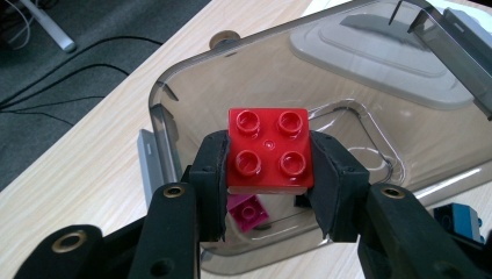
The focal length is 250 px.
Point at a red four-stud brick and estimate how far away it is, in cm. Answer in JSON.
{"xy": [268, 149], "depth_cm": 10.1}
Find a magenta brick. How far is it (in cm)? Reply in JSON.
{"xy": [248, 212], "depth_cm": 25.6}
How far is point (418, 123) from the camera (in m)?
0.295
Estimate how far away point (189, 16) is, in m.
1.350
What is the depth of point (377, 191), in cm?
6.9
